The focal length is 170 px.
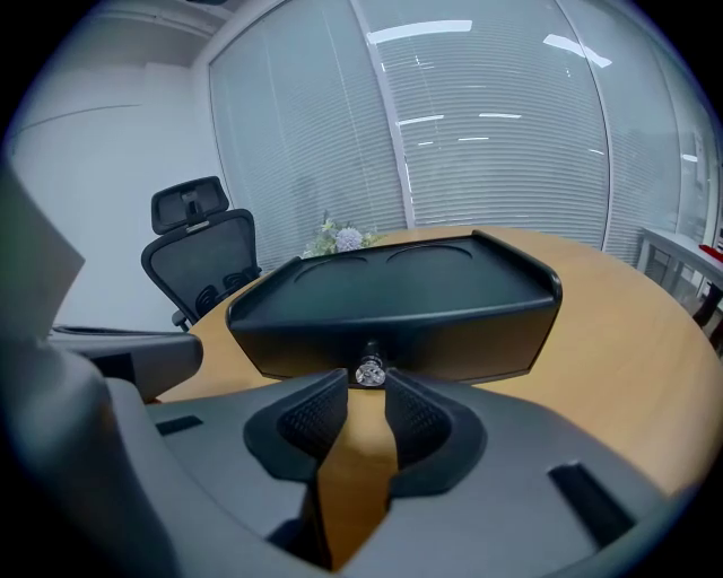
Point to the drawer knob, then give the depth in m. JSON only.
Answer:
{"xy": [369, 373], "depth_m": 0.103}

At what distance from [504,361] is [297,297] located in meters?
0.155

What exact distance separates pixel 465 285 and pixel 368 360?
7.8cm

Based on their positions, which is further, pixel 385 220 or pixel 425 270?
pixel 385 220

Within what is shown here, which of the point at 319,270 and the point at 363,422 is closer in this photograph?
the point at 363,422

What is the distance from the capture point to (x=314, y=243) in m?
0.375

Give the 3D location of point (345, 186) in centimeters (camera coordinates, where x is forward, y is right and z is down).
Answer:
(69.7, -8.8, -45.5)

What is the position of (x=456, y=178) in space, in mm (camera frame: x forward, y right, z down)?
(558, 363, -431)

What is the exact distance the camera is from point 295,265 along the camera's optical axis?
20.6 centimetres

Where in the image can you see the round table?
[633, 326]

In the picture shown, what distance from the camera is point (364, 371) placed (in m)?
0.103

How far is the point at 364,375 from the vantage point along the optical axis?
10.4 cm

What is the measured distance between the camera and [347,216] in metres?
0.766

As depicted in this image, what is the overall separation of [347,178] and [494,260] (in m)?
0.748

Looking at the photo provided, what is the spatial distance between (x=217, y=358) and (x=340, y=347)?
203 millimetres

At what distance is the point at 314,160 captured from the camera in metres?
0.663

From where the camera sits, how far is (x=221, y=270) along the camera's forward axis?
0.618 m

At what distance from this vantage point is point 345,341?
97mm

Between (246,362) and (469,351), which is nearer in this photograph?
(469,351)
